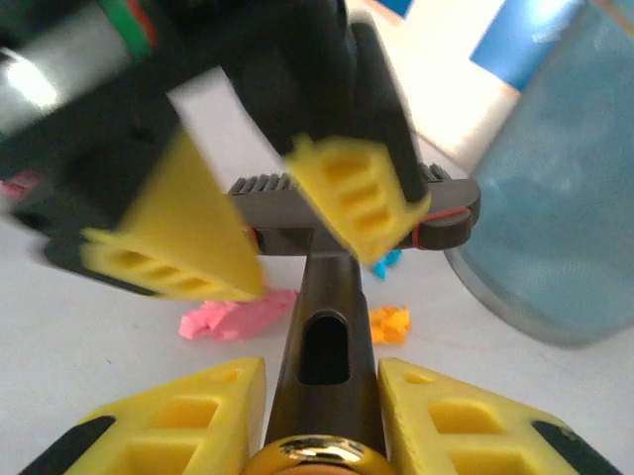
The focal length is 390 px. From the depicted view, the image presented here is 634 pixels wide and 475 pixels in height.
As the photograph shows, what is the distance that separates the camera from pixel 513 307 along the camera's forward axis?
36.9cm

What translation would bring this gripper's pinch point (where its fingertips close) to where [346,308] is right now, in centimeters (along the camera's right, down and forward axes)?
(0.7, -1.4, 1.3)

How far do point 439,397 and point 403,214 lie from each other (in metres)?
0.040

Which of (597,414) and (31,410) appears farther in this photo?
(597,414)

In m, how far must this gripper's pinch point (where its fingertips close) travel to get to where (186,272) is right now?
0.043

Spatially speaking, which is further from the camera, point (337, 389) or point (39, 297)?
point (39, 297)

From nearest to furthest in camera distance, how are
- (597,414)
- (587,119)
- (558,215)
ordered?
1. (587,119)
2. (558,215)
3. (597,414)

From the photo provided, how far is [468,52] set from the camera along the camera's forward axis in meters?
0.554

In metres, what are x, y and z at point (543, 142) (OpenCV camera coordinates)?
(0.185, -0.077, 0.314)

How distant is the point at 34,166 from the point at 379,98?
58 millimetres

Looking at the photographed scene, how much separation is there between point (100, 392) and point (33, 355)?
4.4 centimetres

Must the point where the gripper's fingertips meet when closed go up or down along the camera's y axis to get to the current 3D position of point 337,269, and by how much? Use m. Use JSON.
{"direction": "up", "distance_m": 0.023}

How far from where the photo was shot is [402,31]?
23.98 inches

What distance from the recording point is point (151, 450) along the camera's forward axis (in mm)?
60

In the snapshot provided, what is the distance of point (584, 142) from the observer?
0.283 metres

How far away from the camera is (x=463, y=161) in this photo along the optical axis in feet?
1.994

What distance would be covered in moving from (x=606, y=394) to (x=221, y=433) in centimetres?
43.1

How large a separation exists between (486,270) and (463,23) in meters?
0.381

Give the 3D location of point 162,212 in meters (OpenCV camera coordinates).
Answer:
(-0.034, -0.006, 0.087)

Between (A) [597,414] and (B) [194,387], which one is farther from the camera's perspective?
(A) [597,414]

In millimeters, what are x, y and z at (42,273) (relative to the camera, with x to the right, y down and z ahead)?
(-179, 24, 253)

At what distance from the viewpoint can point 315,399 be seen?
0.077 m

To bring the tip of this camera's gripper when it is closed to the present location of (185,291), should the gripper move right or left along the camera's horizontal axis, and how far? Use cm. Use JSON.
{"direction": "left", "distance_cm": 3.7}

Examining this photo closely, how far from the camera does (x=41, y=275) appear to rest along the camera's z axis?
25.2cm

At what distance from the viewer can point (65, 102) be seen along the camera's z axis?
0.186ft

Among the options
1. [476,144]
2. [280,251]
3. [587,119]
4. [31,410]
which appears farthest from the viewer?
[476,144]

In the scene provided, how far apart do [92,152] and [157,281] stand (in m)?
0.043
